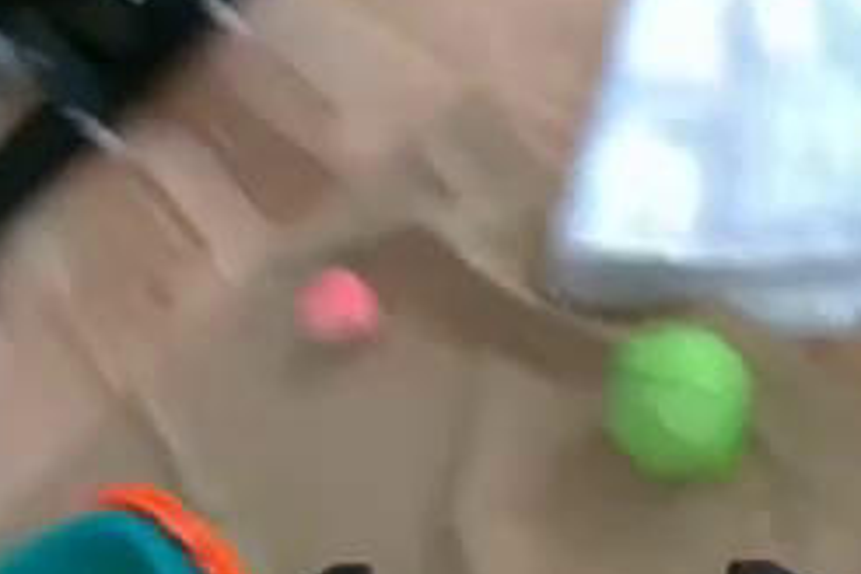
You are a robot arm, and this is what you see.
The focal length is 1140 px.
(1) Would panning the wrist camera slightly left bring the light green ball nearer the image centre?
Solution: No.
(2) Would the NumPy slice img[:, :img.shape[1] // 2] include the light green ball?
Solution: No.
